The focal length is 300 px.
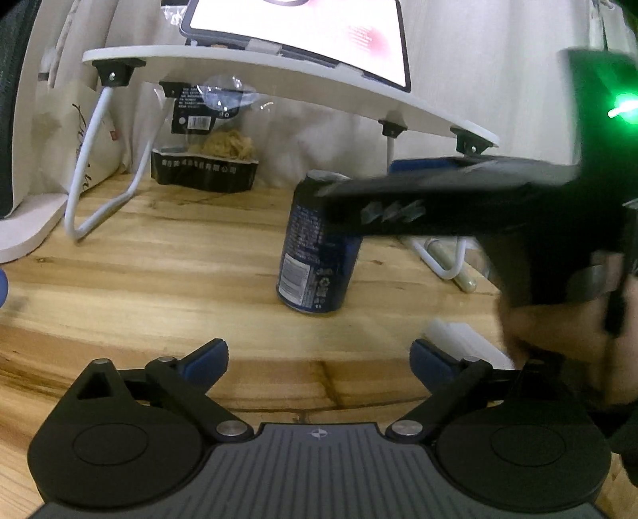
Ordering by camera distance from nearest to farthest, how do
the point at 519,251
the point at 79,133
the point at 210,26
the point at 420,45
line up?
the point at 519,251, the point at 210,26, the point at 79,133, the point at 420,45

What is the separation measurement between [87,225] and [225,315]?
0.739 ft

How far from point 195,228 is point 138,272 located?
13.2 centimetres

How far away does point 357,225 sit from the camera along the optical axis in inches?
4.71

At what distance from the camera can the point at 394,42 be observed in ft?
0.856

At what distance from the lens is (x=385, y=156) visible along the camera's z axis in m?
0.618

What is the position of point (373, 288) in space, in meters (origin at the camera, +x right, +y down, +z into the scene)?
(0.060, 0.019, 0.326)

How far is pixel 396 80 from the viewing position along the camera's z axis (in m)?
0.262

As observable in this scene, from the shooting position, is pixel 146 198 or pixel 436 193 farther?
pixel 146 198

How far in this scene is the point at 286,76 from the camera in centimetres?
23.0

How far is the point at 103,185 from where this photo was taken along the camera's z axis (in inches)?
17.64

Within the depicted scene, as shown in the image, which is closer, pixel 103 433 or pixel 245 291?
pixel 103 433

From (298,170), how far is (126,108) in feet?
1.402

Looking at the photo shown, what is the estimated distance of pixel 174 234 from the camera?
0.332 meters

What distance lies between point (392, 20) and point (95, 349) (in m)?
0.442

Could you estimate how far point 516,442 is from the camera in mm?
47

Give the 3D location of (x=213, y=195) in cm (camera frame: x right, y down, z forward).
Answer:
(-19.1, -13.7, 51.1)

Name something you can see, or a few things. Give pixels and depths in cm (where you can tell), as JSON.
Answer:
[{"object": "snack bag", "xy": [207, 160], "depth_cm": 51.2}, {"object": "white folding stand", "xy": [279, 80]}, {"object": "dark blue drink can", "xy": [315, 272], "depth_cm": 23.3}, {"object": "wooden table", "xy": [160, 260], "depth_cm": 27.4}]
